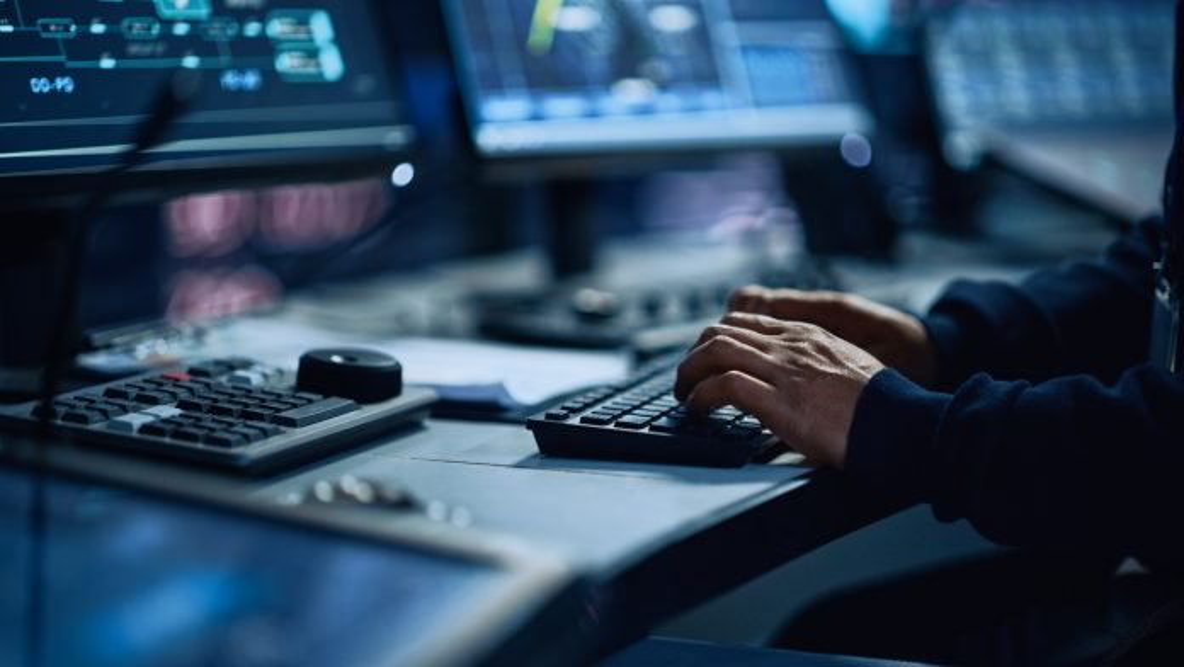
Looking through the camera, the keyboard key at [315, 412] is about 42.9 inches away.
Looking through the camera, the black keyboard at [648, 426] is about 42.7 inches away.
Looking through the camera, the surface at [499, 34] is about 64.1 inches away.
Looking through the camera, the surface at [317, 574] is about 32.1 inches away.
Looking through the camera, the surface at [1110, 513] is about 39.9 inches away.
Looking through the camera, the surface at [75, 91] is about 47.6 inches away.
